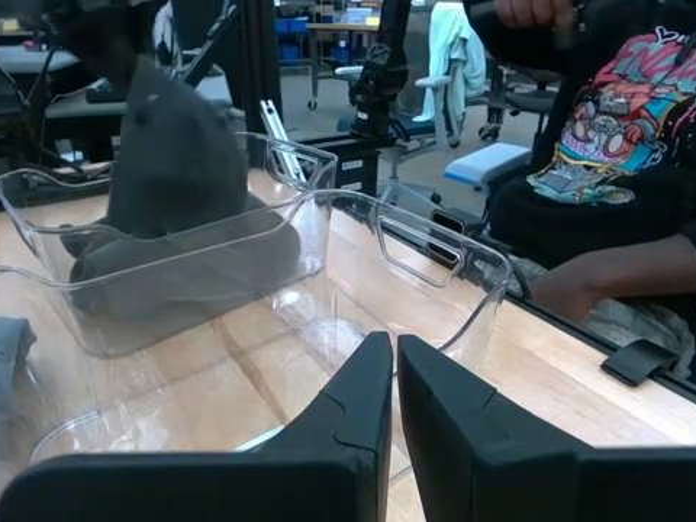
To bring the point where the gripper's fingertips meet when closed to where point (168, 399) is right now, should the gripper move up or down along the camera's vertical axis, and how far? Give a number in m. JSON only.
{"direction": "down", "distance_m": 0.075}

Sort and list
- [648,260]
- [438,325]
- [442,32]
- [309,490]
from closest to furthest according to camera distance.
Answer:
[309,490] < [438,325] < [648,260] < [442,32]

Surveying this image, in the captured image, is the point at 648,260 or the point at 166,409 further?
the point at 648,260

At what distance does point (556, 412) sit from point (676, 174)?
1.502 feet

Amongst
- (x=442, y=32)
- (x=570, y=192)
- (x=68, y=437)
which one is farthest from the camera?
(x=442, y=32)

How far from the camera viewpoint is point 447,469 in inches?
2.77

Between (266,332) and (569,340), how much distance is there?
251 millimetres

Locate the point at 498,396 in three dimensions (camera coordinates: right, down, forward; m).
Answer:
(0.023, 0.021, 0.072)

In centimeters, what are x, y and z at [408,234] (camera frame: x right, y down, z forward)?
(6.7, -3.0, 52.2)

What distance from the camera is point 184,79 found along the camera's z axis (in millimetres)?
687

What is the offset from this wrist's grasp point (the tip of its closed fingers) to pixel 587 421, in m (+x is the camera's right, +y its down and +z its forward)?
(0.149, 0.086, 0.199)

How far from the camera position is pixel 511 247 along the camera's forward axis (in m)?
0.82

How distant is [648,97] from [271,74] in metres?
0.56

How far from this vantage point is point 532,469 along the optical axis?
45mm

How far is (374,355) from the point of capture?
0.09m

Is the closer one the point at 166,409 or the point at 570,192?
the point at 166,409

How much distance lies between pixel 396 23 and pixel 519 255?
462mm

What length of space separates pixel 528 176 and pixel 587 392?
1.831 ft

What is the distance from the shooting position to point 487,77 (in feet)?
8.91

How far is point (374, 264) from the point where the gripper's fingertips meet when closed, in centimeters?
38.5

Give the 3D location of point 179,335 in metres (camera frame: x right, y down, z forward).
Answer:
(-0.140, 0.062, 0.385)

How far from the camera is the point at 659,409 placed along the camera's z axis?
1.045ft

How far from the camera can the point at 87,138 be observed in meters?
0.96

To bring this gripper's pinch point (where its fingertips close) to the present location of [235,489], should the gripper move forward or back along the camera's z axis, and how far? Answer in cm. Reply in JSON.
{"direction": "back", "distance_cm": 7.5}

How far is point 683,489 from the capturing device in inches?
1.36

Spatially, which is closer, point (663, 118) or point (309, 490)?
point (309, 490)

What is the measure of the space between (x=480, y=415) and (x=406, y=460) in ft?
0.77
